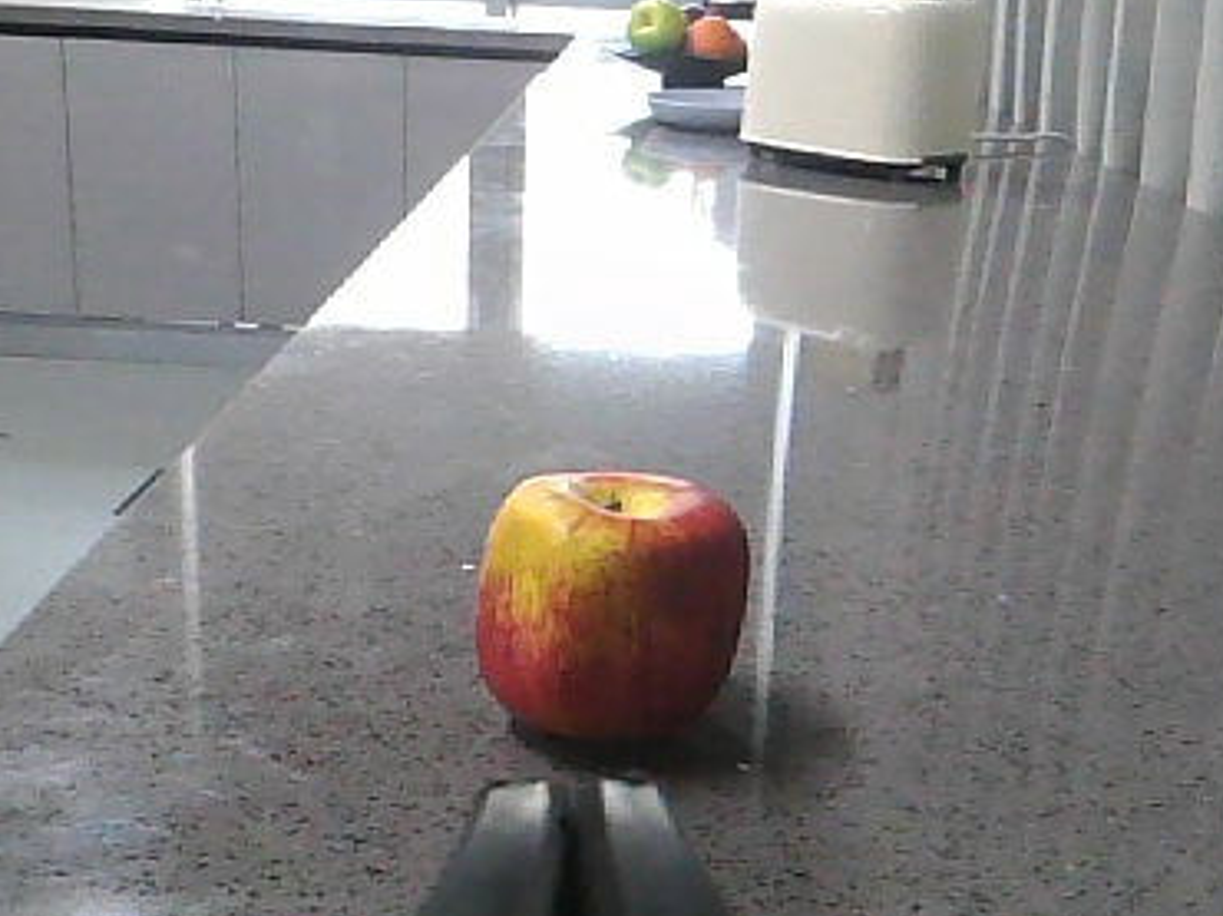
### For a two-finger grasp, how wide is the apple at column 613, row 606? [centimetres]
I'd estimate 7.1 centimetres.

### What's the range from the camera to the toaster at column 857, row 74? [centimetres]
It's 162.5 centimetres away.

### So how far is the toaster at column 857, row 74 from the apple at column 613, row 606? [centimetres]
Roughly 131.9 centimetres in a straight line.

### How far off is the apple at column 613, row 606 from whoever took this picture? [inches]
Its depth is about 16.2 inches.

